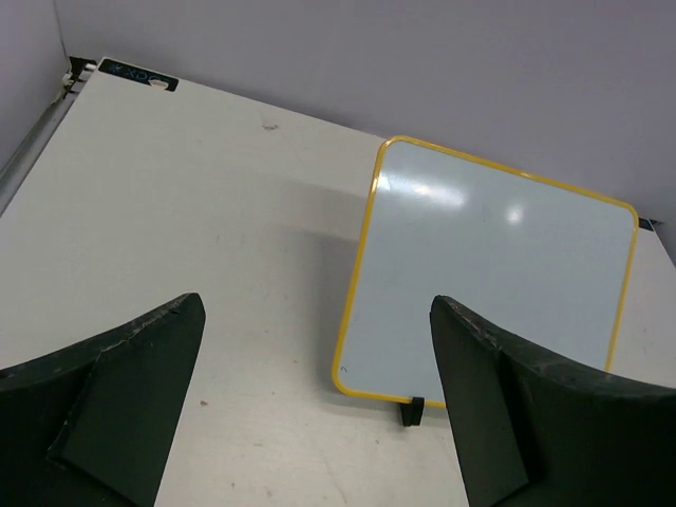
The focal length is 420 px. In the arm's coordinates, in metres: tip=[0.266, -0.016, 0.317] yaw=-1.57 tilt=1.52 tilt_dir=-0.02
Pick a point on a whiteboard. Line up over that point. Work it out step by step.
Whiteboard: pixel (531, 250)
Spot straight below the gripper: (215, 458)
Error right in the picture ≈ 0.305 m
Error up in the picture ≈ 0.211 m
Picture right, in the arm's axes = (cos(yaw), sin(yaw)) = (cos(-1.57), sin(-1.57)) = (0.001, -1.000)
Picture up, in the arm's axes = (-sin(yaw), cos(yaw)) = (1.000, 0.001)
Move = error right × picture right + error up × picture up = 0.305 × (0.001, -1.000) + 0.211 × (1.000, 0.001) = (0.211, -0.305) m
New position = tip + move = (0.266, -0.016) + (0.211, -0.305) = (0.477, -0.321) m
Distance to move = √(0.211² + (-0.305)²) = 0.371 m
Lined up already (within 0.02 m)? 0.371 ≥ 0.02, so no
